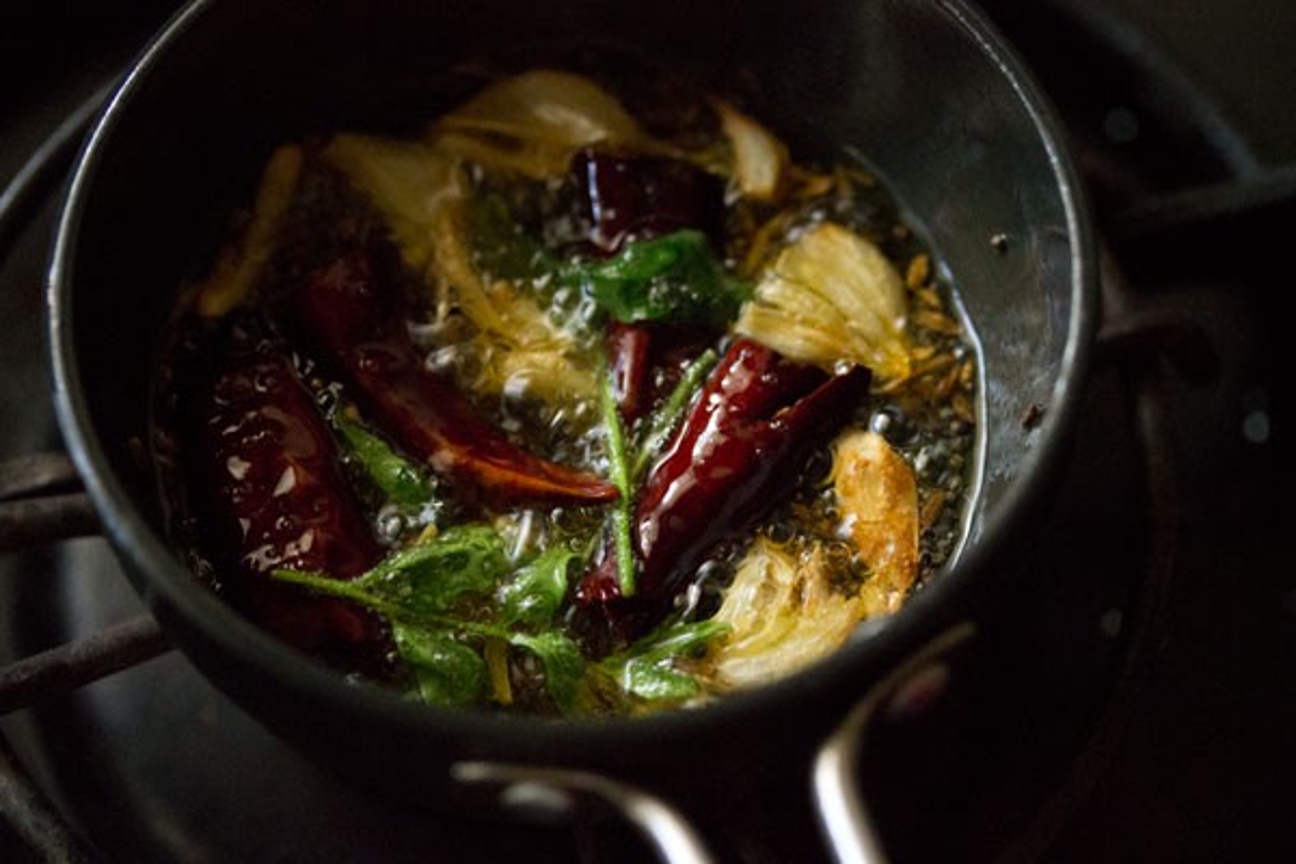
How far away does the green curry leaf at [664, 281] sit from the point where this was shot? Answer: That's 30.4 centimeters.
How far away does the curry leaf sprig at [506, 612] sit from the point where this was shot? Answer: That's 28.2 centimeters.
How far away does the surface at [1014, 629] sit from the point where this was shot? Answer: That's 30.6 centimeters.
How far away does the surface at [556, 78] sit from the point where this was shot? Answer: That's 32.6 centimeters.
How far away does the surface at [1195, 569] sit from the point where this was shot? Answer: That's 31.9 centimeters.
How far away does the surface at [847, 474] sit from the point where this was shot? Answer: That's 29.4 centimeters.
